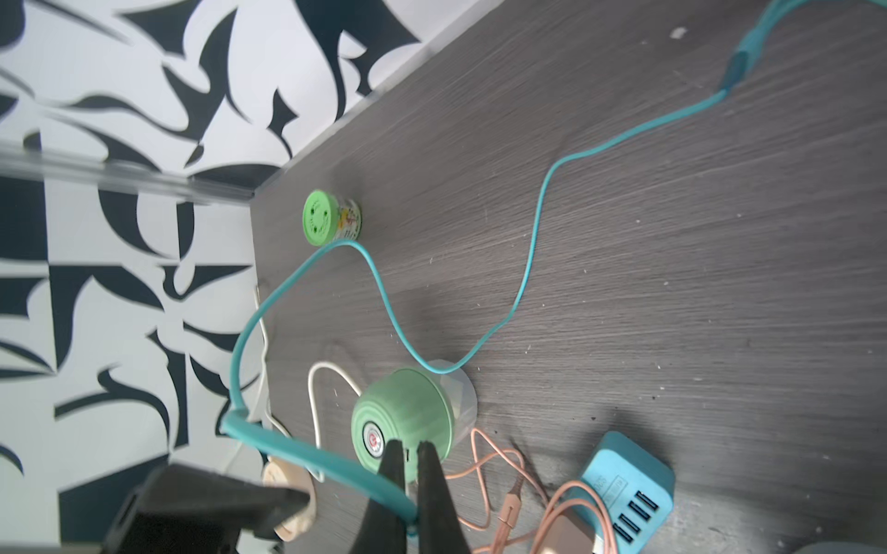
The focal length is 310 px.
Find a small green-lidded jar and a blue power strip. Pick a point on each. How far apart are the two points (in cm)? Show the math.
Small green-lidded jar: pixel (331, 214), depth ≈ 39.2 cm
Blue power strip: pixel (633, 481), depth ≈ 21.4 cm
Difference across the image ≈ 33.5 cm
Depth difference = 39.2 − 21.4 = 17.8 cm
Distance = √(difference across the image² + depth difference²) = √(33.5² + 17.8²) = 37.9 cm
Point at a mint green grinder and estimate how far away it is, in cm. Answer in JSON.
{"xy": [417, 406], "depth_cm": 25.7}
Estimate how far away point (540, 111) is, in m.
0.279
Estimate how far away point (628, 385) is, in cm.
24.1
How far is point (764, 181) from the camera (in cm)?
19.3
